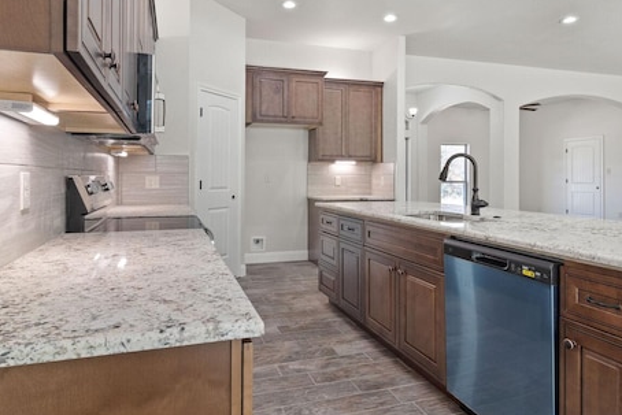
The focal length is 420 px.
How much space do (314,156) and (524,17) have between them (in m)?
2.93

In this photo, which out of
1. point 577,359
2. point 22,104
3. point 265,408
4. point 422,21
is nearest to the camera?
point 22,104

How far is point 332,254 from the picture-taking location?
12.0 feet

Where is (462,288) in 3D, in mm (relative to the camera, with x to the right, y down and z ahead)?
(708, 378, 2002)

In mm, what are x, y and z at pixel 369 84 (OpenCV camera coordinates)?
(792, -1696, 5711)

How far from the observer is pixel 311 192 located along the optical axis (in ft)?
19.7

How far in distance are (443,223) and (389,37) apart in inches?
156

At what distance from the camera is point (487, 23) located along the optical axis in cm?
483

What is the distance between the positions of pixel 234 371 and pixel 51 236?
4.35 ft

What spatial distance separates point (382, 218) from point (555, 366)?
1312mm

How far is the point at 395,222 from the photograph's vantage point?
8.50 ft

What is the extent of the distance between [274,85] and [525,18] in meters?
2.95

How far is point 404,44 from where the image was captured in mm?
5452

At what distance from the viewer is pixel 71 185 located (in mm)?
1985

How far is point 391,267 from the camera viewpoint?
265 centimetres

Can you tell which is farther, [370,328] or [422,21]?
[422,21]

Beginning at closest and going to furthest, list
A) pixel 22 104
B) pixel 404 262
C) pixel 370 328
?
pixel 22 104
pixel 404 262
pixel 370 328

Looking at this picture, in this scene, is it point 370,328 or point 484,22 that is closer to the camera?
point 370,328

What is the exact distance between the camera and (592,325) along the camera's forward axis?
144 cm

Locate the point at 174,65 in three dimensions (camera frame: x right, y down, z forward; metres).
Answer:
(-1.32, -1.38, 3.94)

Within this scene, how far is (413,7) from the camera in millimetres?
4410

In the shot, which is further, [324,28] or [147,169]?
[324,28]

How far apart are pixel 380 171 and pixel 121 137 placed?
4.18 meters
